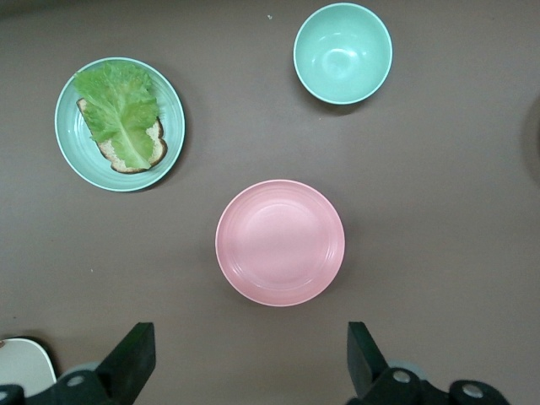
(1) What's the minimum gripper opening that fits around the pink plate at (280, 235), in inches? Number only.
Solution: 7.8
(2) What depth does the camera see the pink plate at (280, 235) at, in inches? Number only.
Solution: 20.4
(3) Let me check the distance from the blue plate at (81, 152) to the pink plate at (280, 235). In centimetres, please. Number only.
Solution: 33.9
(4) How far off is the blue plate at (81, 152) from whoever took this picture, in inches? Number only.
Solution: 20.0
